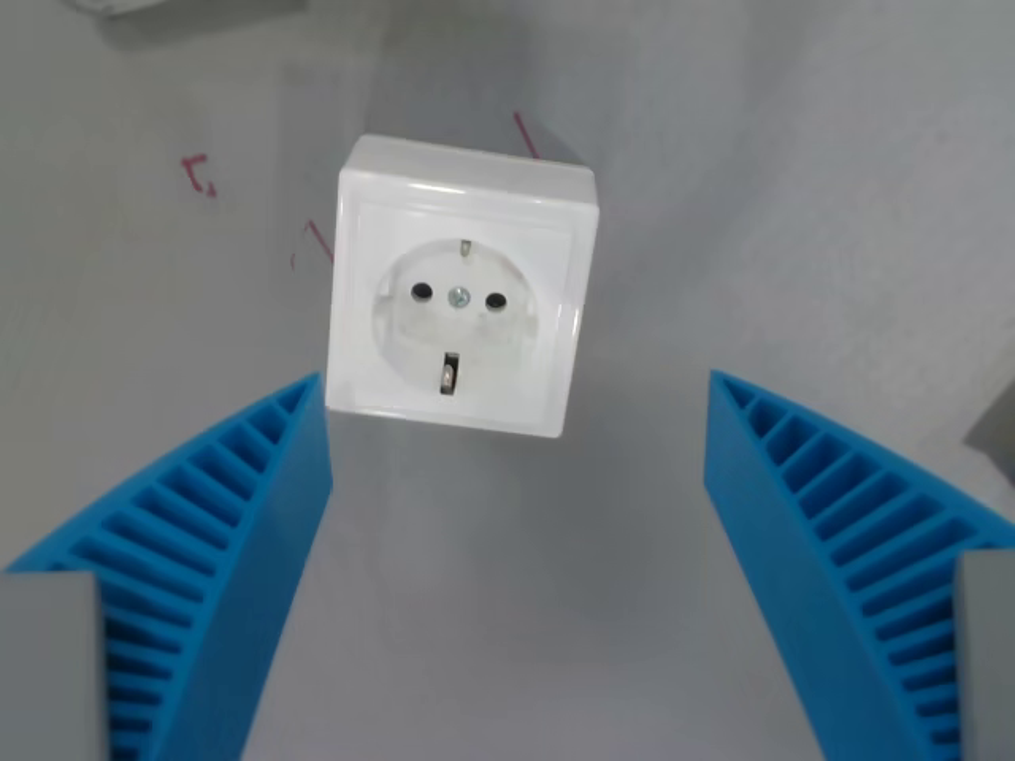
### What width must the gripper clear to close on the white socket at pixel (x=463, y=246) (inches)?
2.3 inches

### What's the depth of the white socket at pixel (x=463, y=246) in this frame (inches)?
8.9 inches

